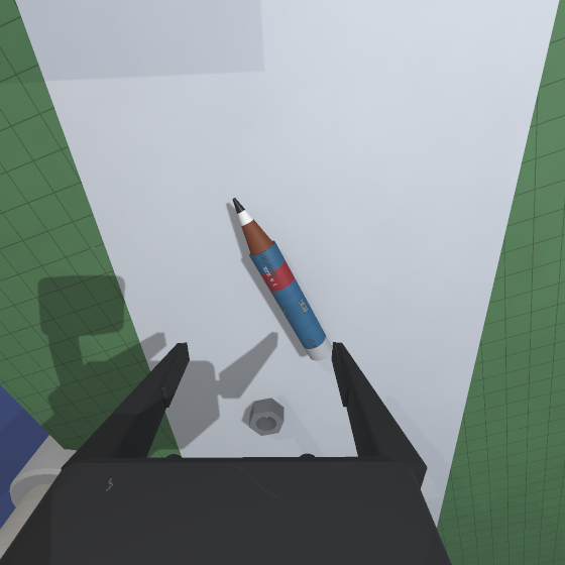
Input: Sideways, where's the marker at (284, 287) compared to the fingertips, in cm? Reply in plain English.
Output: In the left-right direction, the marker at (284, 287) is displaced from the claw by 1.3 cm right.
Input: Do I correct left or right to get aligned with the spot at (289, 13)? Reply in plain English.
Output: With the gripper as reference, the spot at (289, 13) sits to the right.
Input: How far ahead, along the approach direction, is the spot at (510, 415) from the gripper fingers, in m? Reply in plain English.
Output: In the gripper's forward direction, the gap from the tips to the spot at (510, 415) measures 0.062 m.
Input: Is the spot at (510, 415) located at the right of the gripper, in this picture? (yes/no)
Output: yes
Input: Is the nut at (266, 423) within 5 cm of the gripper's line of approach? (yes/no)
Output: no
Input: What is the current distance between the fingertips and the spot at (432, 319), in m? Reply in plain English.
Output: Measured at the fingertips, my distance to the spot at (432, 319) is 0.137 m.
